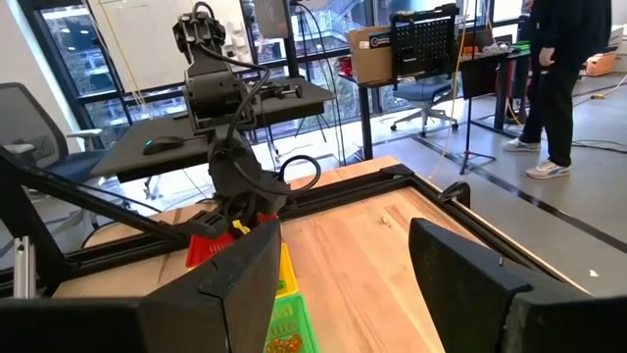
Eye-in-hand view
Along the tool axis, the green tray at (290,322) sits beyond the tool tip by 21.8cm.
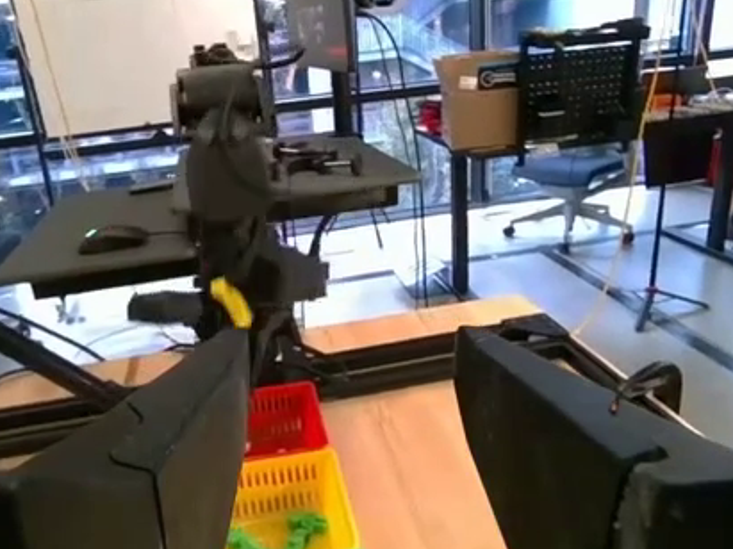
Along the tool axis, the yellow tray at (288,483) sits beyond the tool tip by 30.1cm.
